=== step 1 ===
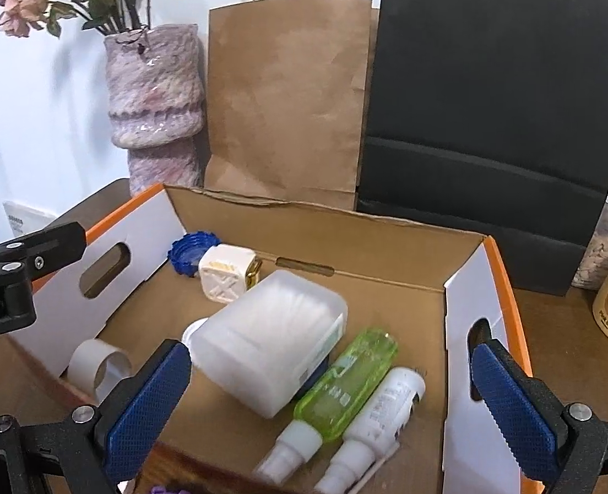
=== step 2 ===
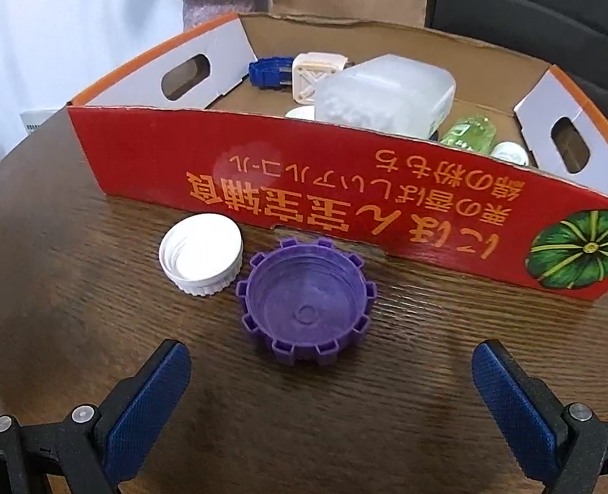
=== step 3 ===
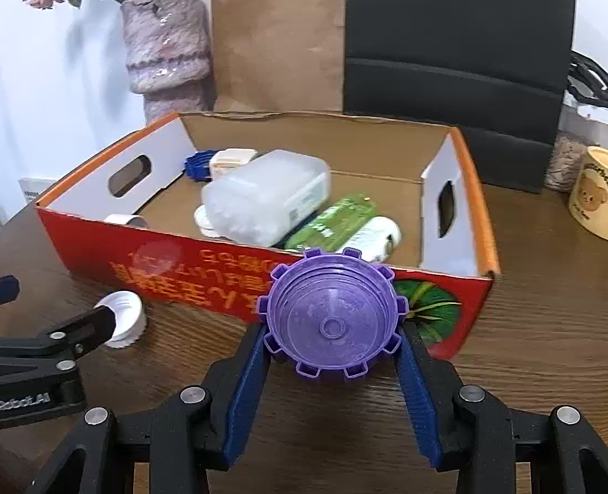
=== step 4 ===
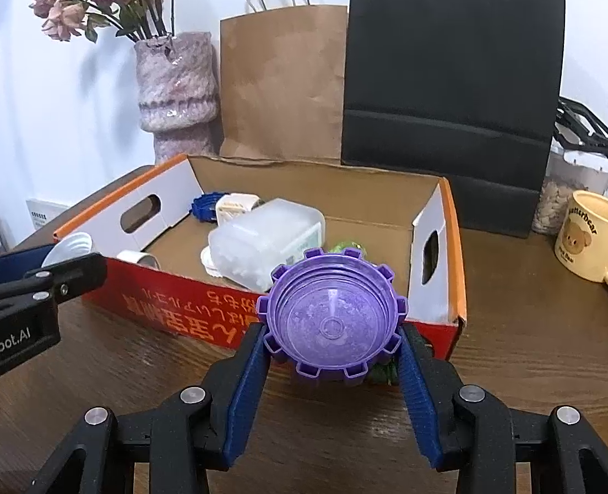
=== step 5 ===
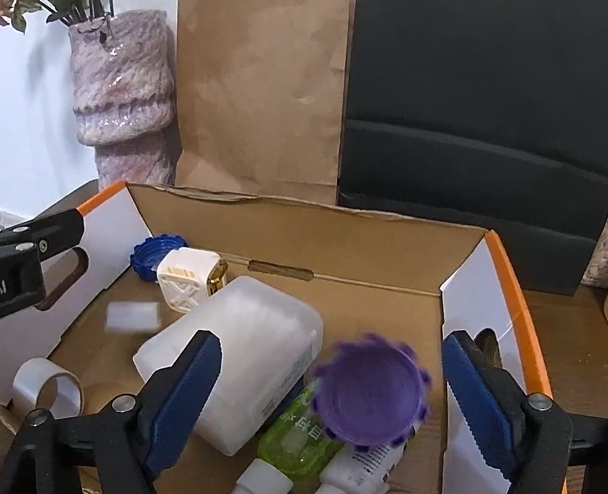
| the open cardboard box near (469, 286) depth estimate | 0.217 m |
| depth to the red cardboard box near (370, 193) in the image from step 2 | 0.134 m |
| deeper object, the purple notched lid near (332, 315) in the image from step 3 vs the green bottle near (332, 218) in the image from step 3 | the green bottle |
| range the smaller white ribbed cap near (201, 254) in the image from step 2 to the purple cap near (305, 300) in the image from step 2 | 0.052 m |
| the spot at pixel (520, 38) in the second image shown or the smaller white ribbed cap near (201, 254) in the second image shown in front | the smaller white ribbed cap near (201, 254) in the second image shown |
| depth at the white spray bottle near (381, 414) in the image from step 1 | 0.172 m |
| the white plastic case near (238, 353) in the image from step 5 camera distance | 0.145 m |
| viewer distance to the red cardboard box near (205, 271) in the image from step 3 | 0.181 m |
